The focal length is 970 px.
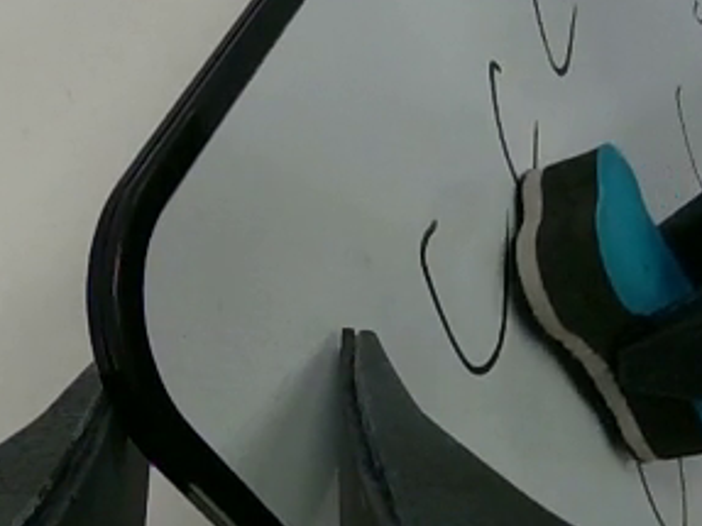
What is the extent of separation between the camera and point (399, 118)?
0.18 m

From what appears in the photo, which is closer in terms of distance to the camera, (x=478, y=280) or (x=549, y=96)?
(x=478, y=280)

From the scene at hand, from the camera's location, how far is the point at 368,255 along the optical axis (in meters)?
0.16

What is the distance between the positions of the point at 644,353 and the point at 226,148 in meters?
0.10

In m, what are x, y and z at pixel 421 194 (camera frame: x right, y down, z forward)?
(0.013, -0.013, 0.180)

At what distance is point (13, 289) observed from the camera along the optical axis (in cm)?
35.2

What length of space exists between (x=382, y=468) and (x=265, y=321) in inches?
1.90

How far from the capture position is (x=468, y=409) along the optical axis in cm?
18.0

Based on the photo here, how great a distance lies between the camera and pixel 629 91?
27.4cm

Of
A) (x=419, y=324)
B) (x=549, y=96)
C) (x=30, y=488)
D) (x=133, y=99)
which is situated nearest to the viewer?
(x=30, y=488)

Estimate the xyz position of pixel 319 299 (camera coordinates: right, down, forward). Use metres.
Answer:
(-0.005, 0.006, 0.150)

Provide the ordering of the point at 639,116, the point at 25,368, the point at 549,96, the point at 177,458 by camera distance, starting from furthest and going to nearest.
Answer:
the point at 25,368 > the point at 639,116 > the point at 549,96 > the point at 177,458

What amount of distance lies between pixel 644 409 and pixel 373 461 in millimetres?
128

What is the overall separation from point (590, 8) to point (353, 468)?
197 millimetres

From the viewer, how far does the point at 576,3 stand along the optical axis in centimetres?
25.6

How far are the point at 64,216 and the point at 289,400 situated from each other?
0.26m

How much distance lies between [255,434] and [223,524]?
13 mm

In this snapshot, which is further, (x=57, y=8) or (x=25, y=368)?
(x=57, y=8)

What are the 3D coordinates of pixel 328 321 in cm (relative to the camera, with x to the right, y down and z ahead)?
(-0.4, 0.9, 15.1)

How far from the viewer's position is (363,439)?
103 millimetres

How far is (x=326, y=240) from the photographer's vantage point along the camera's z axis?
15.4 centimetres

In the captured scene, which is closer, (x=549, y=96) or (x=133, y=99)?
(x=549, y=96)

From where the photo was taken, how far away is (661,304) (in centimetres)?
19.6
